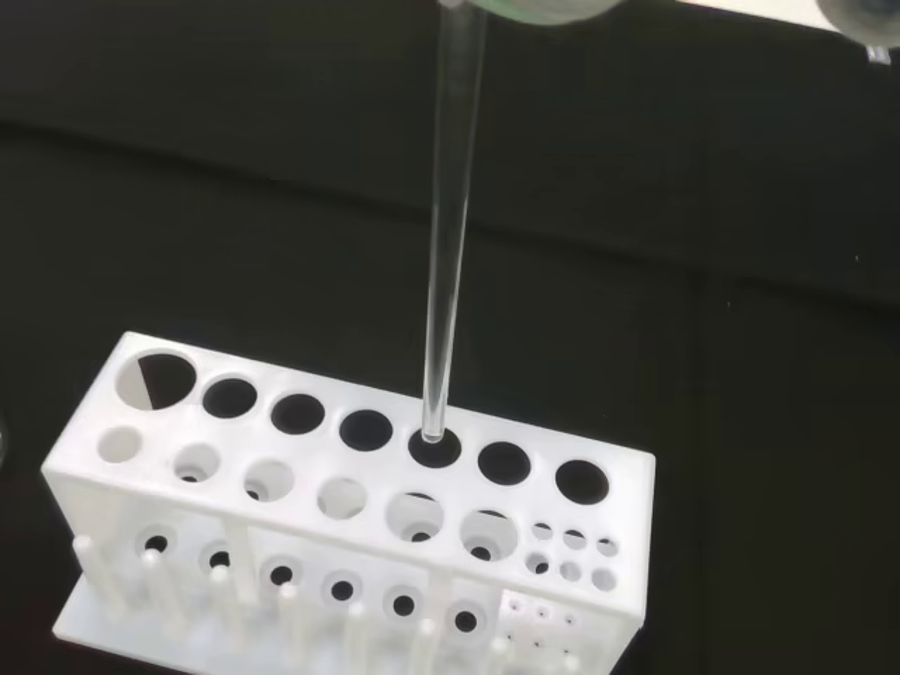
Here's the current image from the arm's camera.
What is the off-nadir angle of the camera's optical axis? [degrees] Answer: 40°
